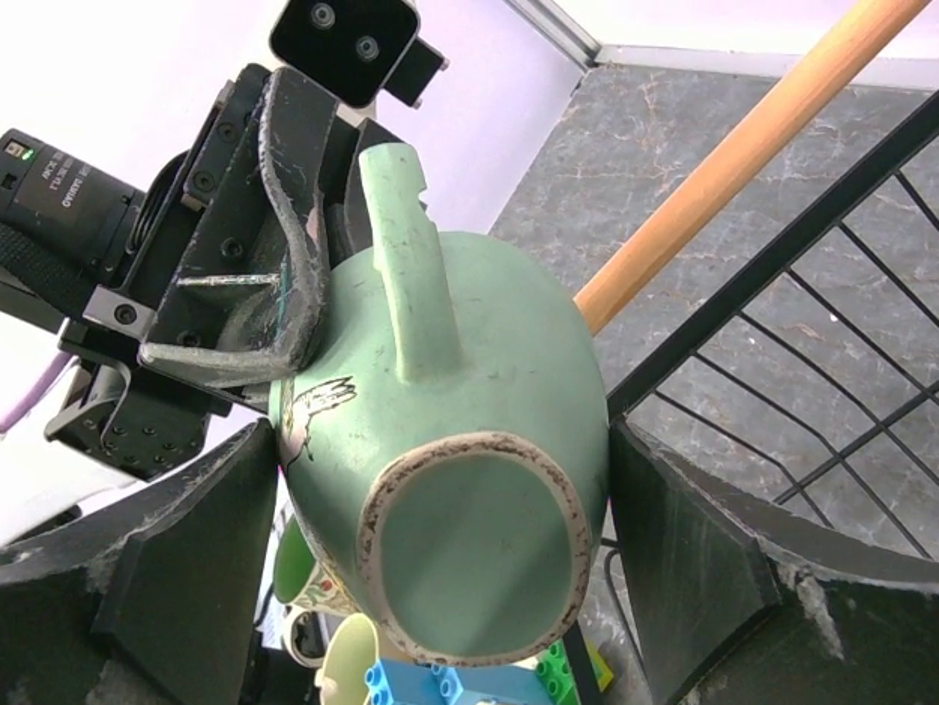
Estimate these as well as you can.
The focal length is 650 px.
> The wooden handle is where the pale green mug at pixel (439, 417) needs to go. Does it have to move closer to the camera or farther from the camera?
Farther.
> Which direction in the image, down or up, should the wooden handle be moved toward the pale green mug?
Down.
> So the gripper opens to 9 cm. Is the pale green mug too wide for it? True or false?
False.
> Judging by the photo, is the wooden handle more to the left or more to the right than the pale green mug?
Right.
